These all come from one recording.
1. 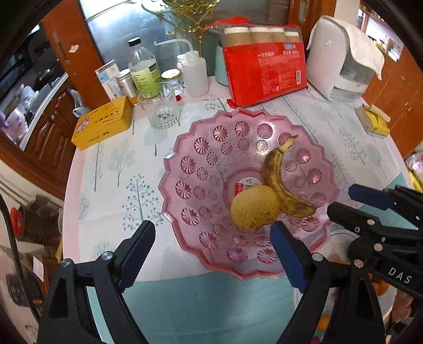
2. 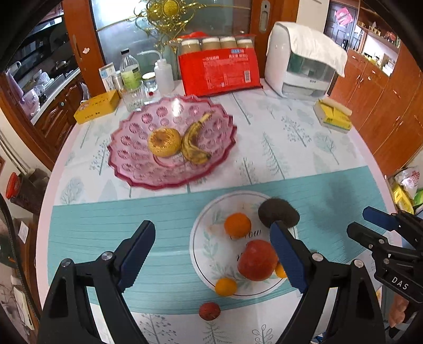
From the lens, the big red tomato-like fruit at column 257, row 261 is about 202 mm away.
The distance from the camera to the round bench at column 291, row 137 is 404 mm.
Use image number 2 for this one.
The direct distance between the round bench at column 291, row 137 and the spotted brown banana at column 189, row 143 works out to 282 mm.
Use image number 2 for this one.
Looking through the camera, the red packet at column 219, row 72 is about 429 mm away.
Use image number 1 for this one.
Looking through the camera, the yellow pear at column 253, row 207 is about 207 mm away.
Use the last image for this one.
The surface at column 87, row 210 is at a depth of 294 mm.
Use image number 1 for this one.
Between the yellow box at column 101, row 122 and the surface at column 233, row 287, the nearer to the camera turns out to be the surface at column 233, row 287.
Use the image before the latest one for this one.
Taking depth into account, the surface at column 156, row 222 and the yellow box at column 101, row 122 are 292 mm apart.
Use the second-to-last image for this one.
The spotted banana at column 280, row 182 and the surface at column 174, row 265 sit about 219 mm from each other.
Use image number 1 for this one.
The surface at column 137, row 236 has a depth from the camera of 89 mm.
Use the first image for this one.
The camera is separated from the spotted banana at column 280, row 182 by 247 mm.
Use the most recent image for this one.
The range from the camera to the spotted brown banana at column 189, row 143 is 333 mm.
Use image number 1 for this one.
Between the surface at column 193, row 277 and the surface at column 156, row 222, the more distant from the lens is the surface at column 156, row 222.
